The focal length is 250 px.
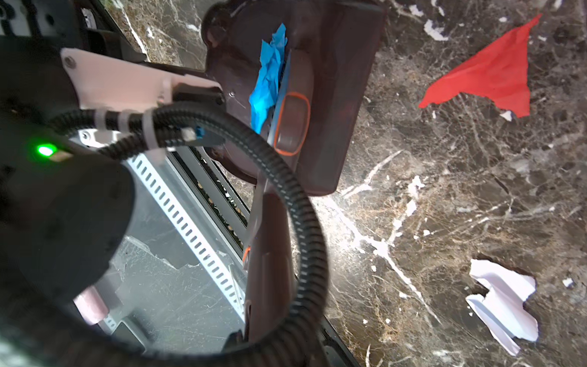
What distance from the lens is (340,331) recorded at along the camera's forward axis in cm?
33.0

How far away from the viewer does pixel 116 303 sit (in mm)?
486

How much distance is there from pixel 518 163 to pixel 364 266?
0.16m

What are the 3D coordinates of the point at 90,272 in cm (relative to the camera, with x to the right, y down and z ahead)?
(-8.6, 3.5, 9.7)

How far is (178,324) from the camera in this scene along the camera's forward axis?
1.431ft

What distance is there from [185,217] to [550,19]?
1.332 feet

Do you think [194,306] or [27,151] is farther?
[194,306]

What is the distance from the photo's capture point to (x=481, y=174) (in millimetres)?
240

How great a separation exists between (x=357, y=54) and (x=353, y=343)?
0.31m

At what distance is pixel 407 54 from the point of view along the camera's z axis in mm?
235

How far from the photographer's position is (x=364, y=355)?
12.87 inches

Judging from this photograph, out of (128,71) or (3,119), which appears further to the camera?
(128,71)

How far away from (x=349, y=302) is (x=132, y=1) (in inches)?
16.95

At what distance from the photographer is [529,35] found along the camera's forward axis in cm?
21.0

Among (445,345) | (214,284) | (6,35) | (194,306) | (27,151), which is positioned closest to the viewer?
(27,151)

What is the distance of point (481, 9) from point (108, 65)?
26.5 centimetres

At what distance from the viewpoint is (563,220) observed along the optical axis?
232 mm

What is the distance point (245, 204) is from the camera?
0.33 m

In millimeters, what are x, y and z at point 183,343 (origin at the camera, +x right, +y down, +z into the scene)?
(-211, 285, 448)

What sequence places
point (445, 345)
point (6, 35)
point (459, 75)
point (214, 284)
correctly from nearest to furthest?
point (6, 35)
point (459, 75)
point (445, 345)
point (214, 284)

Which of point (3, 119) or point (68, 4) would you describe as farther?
point (68, 4)

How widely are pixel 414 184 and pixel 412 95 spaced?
77mm

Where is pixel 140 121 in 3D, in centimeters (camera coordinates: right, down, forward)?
(-8.1, -3.0, 13.0)
